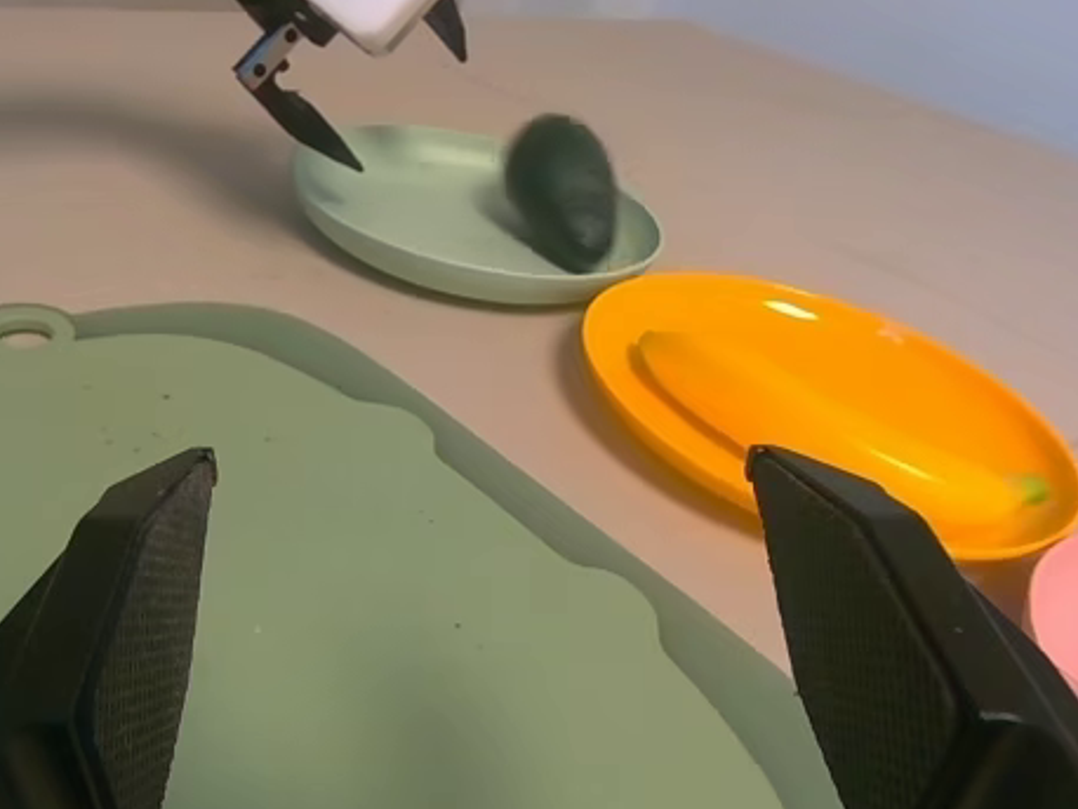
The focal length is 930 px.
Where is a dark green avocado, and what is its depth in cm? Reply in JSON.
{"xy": [561, 186], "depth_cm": 40.5}
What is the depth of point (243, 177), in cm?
45.8
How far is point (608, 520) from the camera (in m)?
0.290
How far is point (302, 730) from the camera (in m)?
0.205
